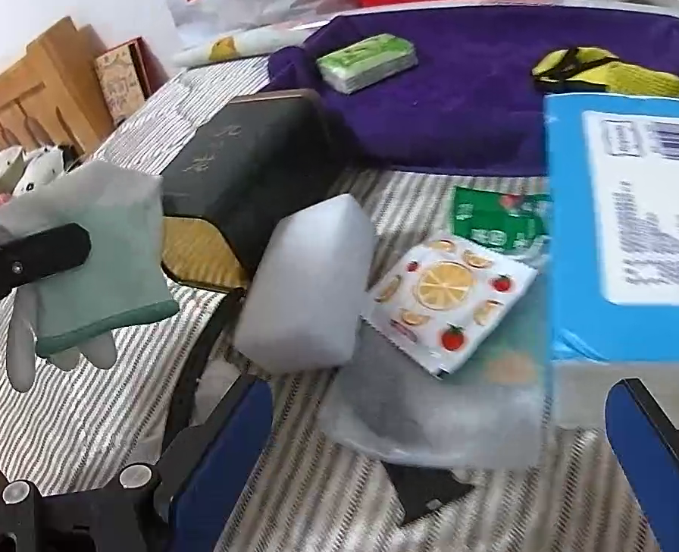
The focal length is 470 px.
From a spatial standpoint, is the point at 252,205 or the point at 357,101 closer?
the point at 252,205

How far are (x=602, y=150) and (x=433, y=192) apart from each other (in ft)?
0.386

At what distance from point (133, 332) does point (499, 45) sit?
0.378 meters

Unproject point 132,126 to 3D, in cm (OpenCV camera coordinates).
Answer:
(-26.9, -18.0, 52.8)

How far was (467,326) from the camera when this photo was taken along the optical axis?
0.191m

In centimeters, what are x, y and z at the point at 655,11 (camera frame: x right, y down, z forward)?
(27.3, -24.2, 29.9)

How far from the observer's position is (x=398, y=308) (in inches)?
8.34

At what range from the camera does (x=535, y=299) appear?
0.632ft

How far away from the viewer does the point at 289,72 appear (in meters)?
0.375

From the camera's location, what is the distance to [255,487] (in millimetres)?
190

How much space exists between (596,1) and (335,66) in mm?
257

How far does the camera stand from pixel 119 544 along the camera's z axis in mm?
60

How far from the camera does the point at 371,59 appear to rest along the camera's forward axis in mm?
365

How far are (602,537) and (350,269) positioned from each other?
15.0cm

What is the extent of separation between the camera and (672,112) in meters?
0.172

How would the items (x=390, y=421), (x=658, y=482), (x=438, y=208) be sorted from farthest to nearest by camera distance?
(x=438, y=208) → (x=390, y=421) → (x=658, y=482)

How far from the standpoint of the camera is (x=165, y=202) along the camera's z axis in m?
0.237

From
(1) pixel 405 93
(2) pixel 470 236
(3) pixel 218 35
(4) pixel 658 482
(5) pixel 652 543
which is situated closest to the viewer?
(4) pixel 658 482

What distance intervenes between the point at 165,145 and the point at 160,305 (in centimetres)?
32.3

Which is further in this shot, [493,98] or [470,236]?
[493,98]

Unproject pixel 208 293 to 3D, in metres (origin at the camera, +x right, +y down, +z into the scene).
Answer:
(-0.080, 0.011, 0.276)

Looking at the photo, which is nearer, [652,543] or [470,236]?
[652,543]

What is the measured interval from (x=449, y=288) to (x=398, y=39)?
279 mm
